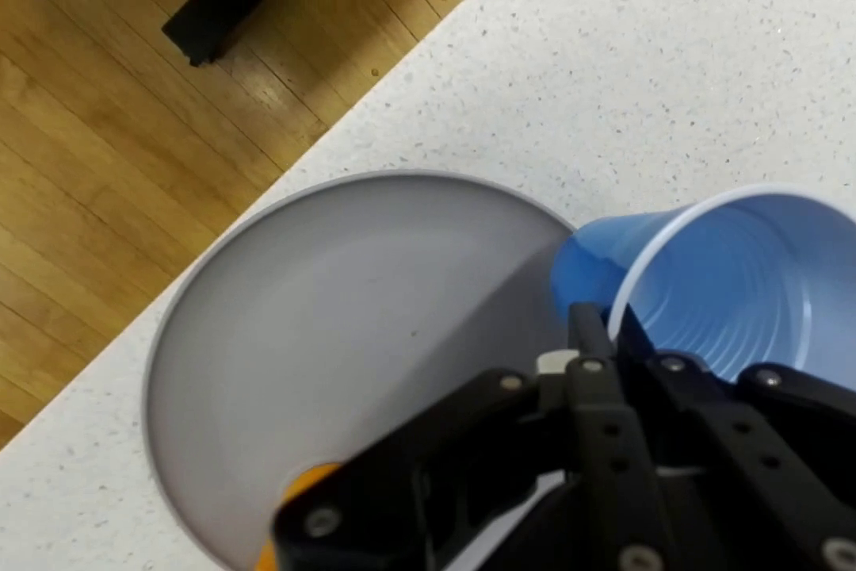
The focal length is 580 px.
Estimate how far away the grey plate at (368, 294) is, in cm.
29.2
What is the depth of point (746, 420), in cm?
10.0
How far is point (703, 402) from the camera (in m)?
0.112
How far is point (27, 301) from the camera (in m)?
1.058
